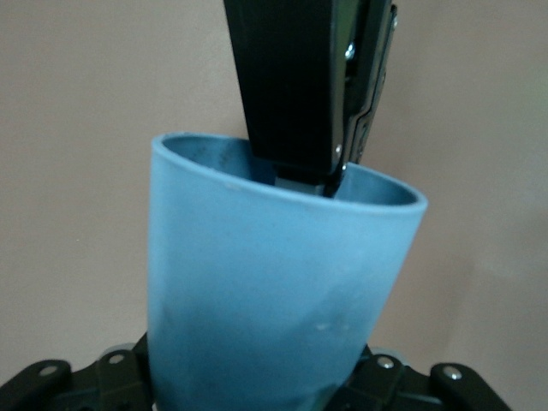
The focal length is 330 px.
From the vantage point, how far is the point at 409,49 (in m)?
0.435

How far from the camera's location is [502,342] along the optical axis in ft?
1.506

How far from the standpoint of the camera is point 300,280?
82 millimetres

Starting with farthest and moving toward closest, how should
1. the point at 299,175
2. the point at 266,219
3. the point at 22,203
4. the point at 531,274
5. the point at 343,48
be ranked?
the point at 531,274, the point at 22,203, the point at 299,175, the point at 343,48, the point at 266,219

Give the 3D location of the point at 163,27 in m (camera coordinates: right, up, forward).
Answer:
(-0.134, 0.216, 0.391)

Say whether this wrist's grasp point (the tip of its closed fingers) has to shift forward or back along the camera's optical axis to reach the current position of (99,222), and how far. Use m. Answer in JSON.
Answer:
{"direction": "forward", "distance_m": 0.219}

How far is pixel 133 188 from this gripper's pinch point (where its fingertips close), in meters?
0.287

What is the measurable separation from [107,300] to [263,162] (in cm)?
33.9

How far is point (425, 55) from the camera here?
43.8cm

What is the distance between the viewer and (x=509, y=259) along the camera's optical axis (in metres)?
0.459

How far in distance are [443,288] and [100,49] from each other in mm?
524

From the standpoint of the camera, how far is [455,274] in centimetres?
44.8

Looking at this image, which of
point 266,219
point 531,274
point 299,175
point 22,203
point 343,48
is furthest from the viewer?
point 531,274

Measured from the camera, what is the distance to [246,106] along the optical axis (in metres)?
0.108

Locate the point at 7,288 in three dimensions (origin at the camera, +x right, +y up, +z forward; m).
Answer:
(-0.303, -0.089, 0.370)

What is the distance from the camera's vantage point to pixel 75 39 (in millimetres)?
378

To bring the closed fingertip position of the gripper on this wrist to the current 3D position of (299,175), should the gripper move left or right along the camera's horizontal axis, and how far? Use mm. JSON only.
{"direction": "right", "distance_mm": 19}

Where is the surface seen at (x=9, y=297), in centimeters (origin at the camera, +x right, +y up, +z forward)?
(-30.0, -9.9, 37.0)

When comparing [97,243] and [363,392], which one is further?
[97,243]

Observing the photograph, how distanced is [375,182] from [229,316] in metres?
0.084

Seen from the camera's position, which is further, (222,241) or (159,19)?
(159,19)

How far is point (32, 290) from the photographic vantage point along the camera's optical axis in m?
0.373

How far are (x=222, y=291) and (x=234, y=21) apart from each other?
72mm

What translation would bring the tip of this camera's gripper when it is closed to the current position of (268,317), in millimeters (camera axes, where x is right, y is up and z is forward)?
(8, 35, -79)

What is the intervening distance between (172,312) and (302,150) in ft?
0.214

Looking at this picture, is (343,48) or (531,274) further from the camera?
(531,274)

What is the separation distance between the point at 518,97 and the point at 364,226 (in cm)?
51.6
